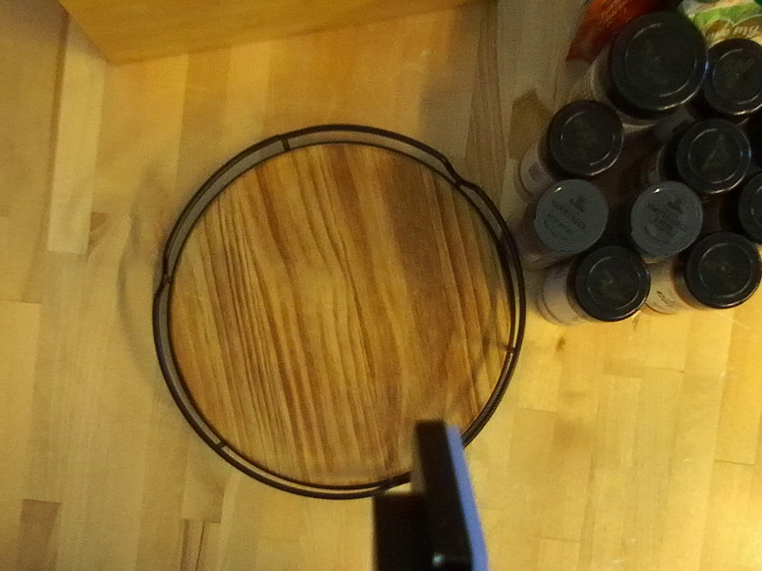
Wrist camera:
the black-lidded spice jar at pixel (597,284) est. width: 39 millimetres.
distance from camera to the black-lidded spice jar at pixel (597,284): 499 millimetres.
